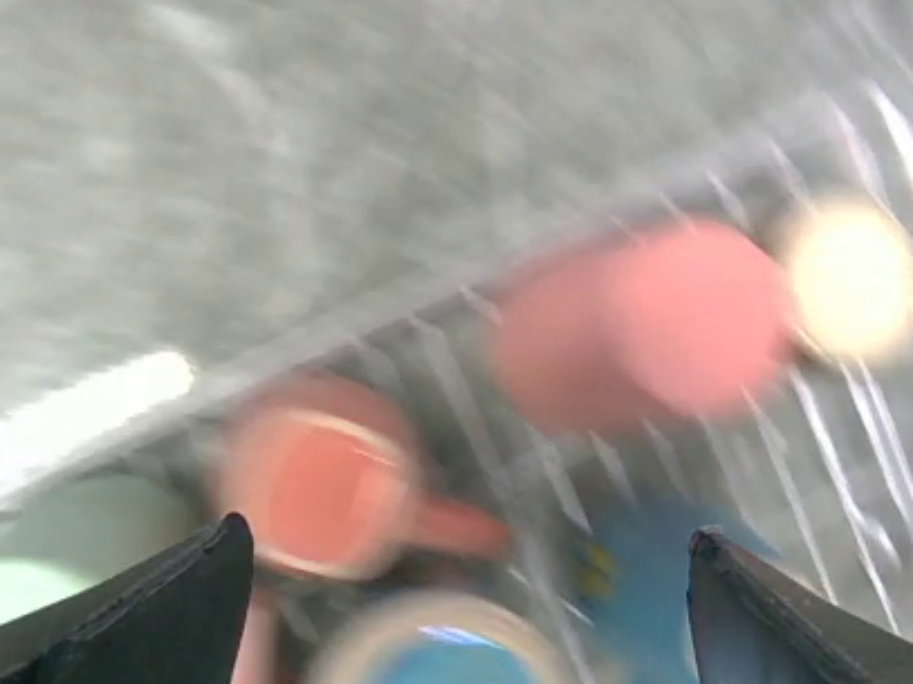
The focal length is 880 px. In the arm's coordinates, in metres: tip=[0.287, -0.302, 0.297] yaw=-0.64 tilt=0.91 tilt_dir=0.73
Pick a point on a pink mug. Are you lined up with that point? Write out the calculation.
Pink mug: pixel (319, 474)
Going straight down, the gripper lands at: (380, 495)
Offset right in the picture ≈ -0.020 m
Offset up in the picture ≈ 0.006 m
Picture right, in the arm's axes = (cos(yaw), sin(yaw)) = (cos(-0.64), sin(-0.64)) = (0.802, -0.597)
Picture up, in the arm's axes = (-sin(yaw), cos(yaw)) = (0.597, 0.802)
Move = offset right · picture right + offset up · picture up = -0.020 · (0.802, -0.597) + 0.006 · (0.597, 0.802) = (-0.012, 0.017) m
Target = tip + move = (0.287, -0.302) + (-0.012, 0.017) = (0.275, -0.285) m
Length of the move = √((-0.012)² + 0.017²) = 0.021 m
Lined up (within 0.02 m)? 0.021 ≥ 0.02, so no
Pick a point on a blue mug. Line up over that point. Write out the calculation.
Blue mug: pixel (633, 568)
Going straight down, the gripper lands at: (380, 495)
Offset right in the picture ≈ 0.104 m
Offset up in the picture ≈ -0.031 m
Picture right, in the arm's axes = (cos(yaw), sin(yaw)) = (cos(-0.64), sin(-0.64)) = (0.802, -0.597)
Picture up, in the arm's axes = (-sin(yaw), cos(yaw)) = (0.597, 0.802)
Move = offset right · picture right + offset up · picture up = 0.104 · (0.802, -0.597) + (-0.031) · (0.597, 0.802) = (0.065, -0.087) m
Target = tip + move = (0.287, -0.302) + (0.065, -0.087) = (0.352, -0.389) m
Length of the move = √(0.065² + (-0.087)²) = 0.109 m
Lined up before moving (within 0.02 m)? 0.109 ≥ 0.02, so no
